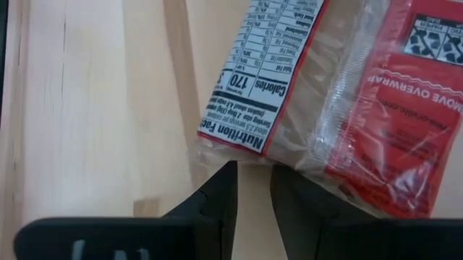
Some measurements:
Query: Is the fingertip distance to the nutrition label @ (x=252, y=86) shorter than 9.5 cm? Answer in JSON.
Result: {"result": true}
